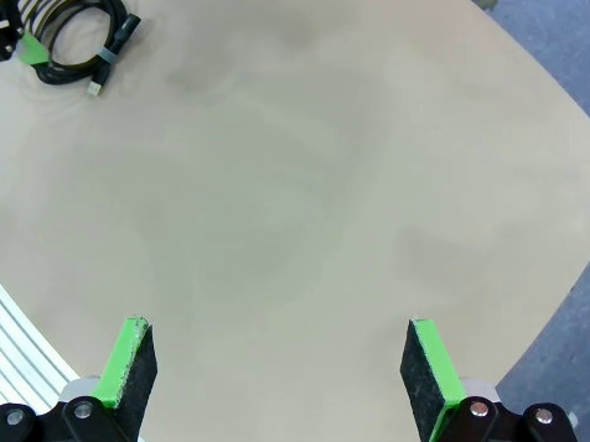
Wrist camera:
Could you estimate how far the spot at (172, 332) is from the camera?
Approximately 42.4 cm.
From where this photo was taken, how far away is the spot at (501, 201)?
Approximately 43.2 cm.
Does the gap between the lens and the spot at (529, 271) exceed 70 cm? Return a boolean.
False
